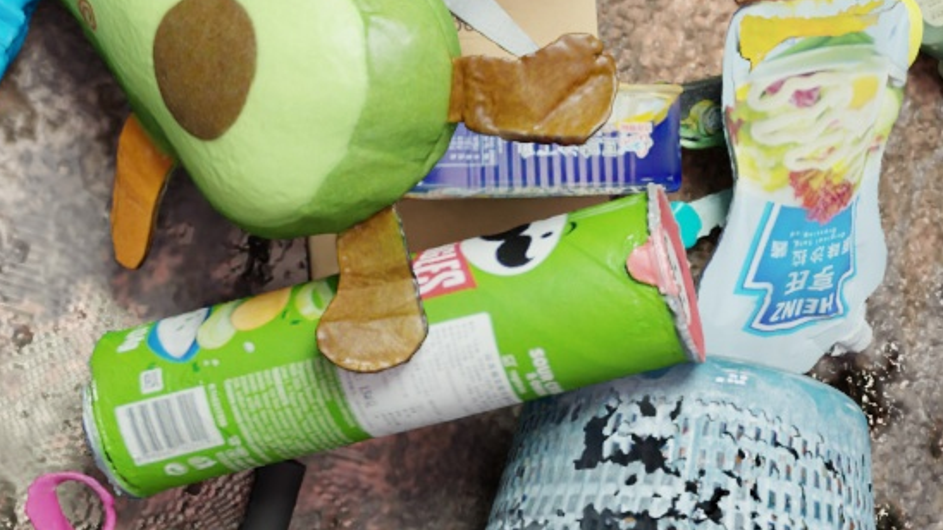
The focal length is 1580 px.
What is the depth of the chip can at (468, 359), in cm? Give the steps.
Edge pixels: (83, 422), (689, 268)
Real size parallel to the image plane ≈ 24.4 cm
Size in the image = √((689 − 83)² + (422 − 268)²) = 625 px
Distance from the camera = focal length × real size / size in the image = 1580 × 24.4 / 625 = 61.7 cm
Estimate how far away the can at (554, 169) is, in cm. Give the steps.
Edge pixels: (412, 188), (681, 183)
Real size parallel to the image plane ≈ 11.8 cm
Size in the image = √((681 − 412)² + (188 − 183)²) = 269 px
Distance from the camera = focal length × real size / size in the image = 1580 × 11.8 / 269 = 69.3 cm
